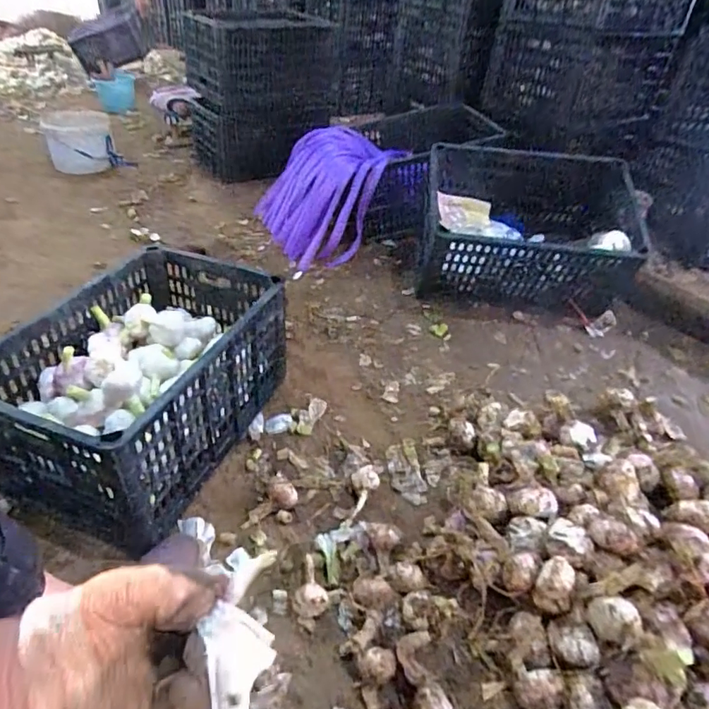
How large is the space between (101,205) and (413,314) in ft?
3.794

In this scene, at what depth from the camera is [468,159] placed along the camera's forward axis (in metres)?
1.273

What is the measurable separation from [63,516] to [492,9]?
66.40 inches

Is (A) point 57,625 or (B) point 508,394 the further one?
(B) point 508,394

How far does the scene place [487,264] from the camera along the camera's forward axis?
1137 mm

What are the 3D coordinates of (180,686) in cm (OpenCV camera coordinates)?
(-8.3, 15.6, 24.3)

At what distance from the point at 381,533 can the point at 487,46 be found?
1482mm

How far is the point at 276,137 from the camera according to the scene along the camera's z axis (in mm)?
1895

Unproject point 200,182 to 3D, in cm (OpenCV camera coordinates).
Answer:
(-56.1, -62.6, 178.7)

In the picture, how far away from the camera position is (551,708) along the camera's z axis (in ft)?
1.900

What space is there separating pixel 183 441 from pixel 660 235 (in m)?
1.273

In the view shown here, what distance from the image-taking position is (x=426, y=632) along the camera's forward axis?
63.5cm

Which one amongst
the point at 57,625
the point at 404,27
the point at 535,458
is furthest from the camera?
the point at 404,27

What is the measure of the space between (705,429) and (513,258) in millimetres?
476

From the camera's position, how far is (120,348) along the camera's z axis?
2.673ft

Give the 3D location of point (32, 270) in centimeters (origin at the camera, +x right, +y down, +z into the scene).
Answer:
(-86.9, -22.7, 130.4)

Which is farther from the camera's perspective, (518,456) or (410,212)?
(410,212)

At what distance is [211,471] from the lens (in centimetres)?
82.4

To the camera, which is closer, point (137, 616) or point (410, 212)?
point (137, 616)

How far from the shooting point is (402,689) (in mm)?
612

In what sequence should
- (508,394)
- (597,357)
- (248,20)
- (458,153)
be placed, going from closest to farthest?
(508,394)
(597,357)
(458,153)
(248,20)

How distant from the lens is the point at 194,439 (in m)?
0.757

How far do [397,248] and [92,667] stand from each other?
1244 mm
